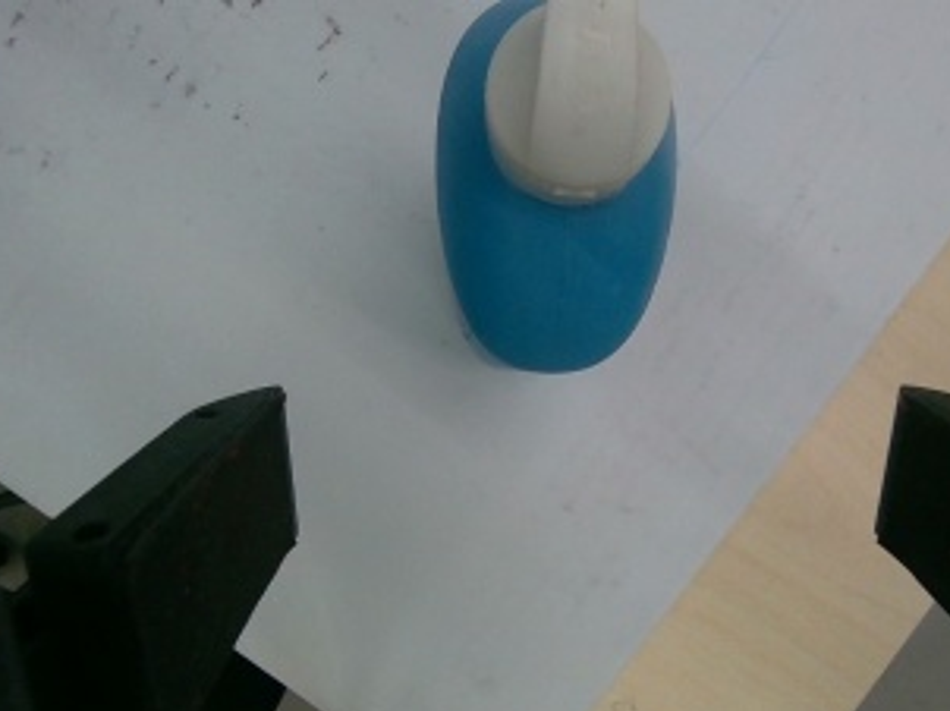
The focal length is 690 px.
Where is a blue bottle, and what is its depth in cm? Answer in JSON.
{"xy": [555, 117], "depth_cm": 11.2}
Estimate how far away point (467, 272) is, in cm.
14.8
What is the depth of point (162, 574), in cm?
6.5
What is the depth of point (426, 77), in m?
0.302
